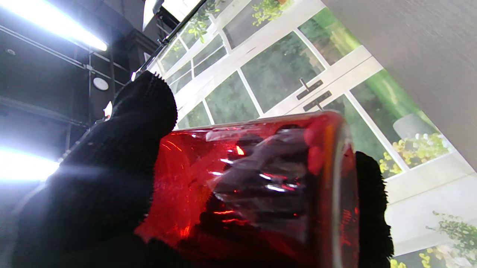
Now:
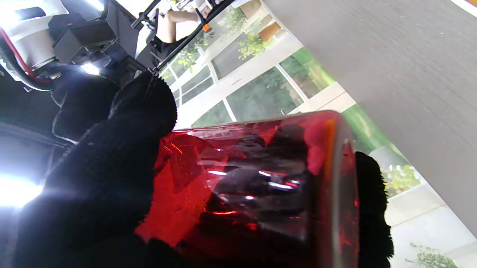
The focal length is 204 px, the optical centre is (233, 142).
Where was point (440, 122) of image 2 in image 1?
out of view
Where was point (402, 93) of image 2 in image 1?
[443, 52]
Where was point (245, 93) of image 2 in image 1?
[261, 62]
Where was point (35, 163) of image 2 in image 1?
[53, 141]
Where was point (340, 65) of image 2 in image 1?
[368, 26]
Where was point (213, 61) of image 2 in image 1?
[225, 29]
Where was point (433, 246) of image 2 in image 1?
[456, 214]
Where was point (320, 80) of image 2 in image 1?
[343, 45]
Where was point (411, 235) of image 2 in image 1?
[434, 203]
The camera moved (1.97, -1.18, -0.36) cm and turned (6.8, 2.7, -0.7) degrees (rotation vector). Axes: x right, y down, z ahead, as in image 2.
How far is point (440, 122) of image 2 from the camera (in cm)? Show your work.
Same point in image 1: out of view, so can't triangulate
Estimated depth ~ 24.3 cm
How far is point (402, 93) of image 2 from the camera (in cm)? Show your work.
Same point in image 1: (443, 52)
Lens distortion: too large to triangulate
Estimated depth ~ 28.2 cm
